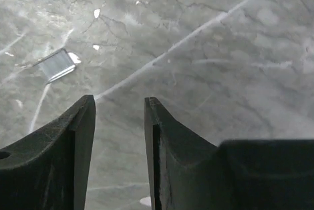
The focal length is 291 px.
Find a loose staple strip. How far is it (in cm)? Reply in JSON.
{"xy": [57, 64], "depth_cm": 15.8}
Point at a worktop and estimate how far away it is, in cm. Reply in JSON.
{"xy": [256, 8], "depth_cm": 13.2}
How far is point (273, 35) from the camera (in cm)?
13.6
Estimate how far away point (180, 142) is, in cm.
8.5
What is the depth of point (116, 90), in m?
0.16
